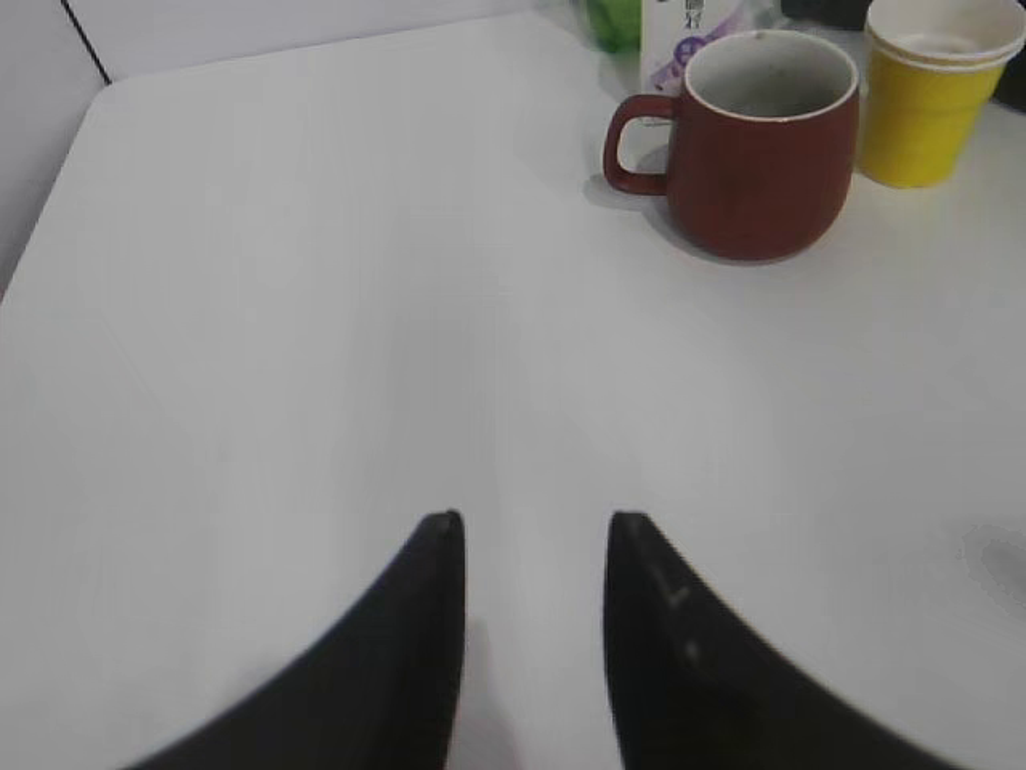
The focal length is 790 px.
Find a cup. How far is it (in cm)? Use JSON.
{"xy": [795, 148], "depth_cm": 34.6}
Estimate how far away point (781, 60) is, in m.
0.385
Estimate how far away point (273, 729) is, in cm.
6.6
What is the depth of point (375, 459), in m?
0.346
